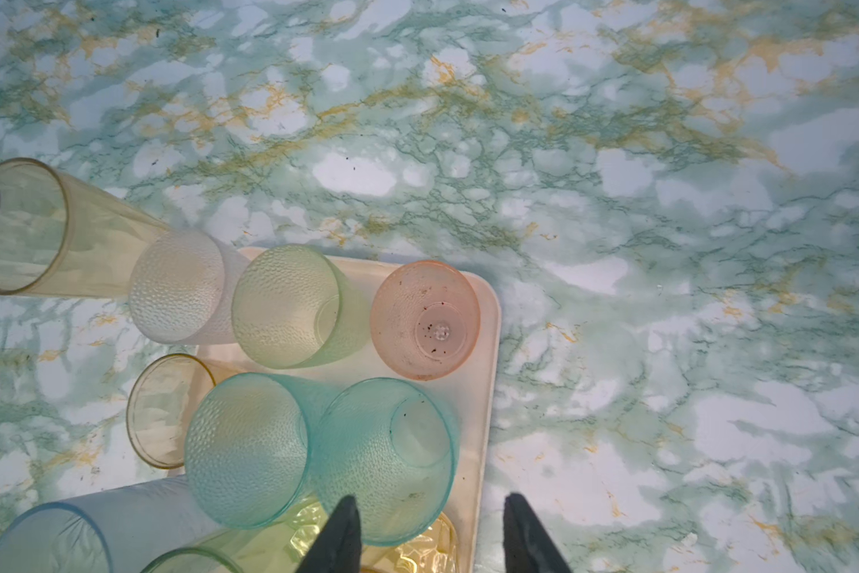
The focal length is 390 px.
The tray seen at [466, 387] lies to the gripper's right.
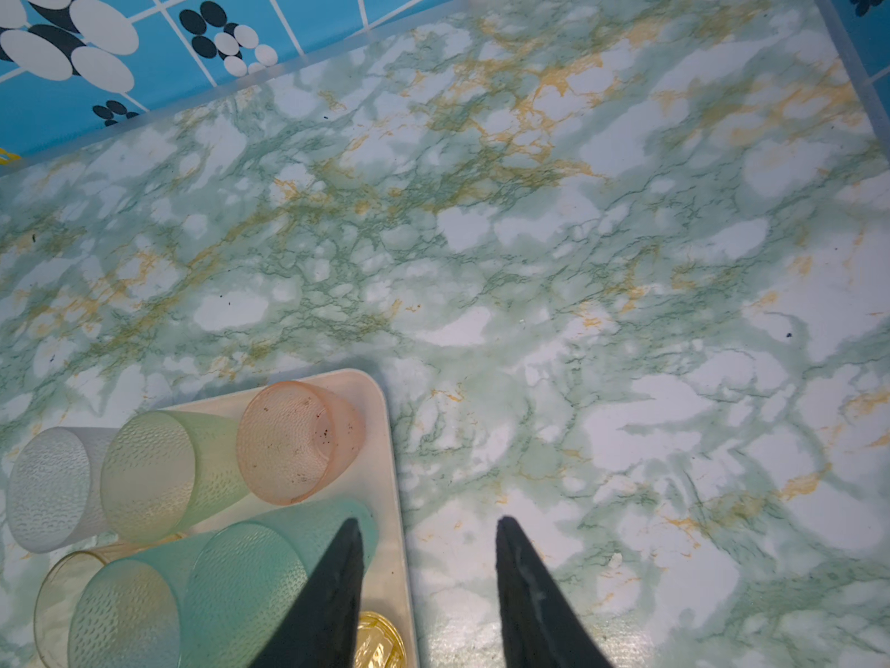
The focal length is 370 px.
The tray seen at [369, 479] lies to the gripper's left.
